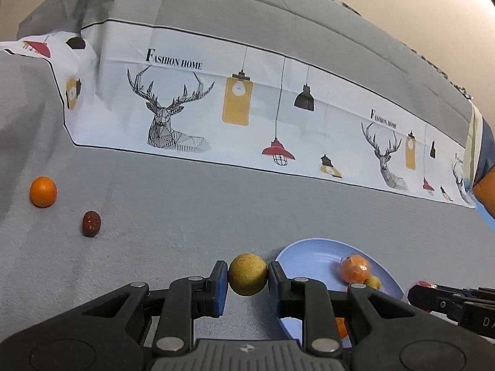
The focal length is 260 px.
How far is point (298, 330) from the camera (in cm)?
24.3
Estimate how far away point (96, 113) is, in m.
0.45
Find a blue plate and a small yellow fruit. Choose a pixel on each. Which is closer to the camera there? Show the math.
Blue plate: at (313, 258), depth ≈ 33.9 cm
Small yellow fruit: at (248, 269), depth ≈ 14.0 cm
Comparison: 14.0 < 33.9
Closer to the camera: small yellow fruit
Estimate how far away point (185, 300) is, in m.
0.09
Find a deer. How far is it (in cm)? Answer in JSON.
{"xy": [163, 136], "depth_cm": 48.2}
